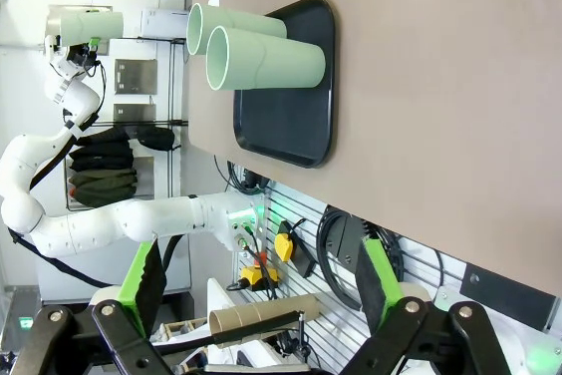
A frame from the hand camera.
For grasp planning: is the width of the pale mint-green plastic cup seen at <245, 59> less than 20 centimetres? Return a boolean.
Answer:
True
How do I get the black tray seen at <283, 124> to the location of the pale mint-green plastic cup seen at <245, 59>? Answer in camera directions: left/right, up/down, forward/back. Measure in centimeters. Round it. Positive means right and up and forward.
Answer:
-6, +7, -18
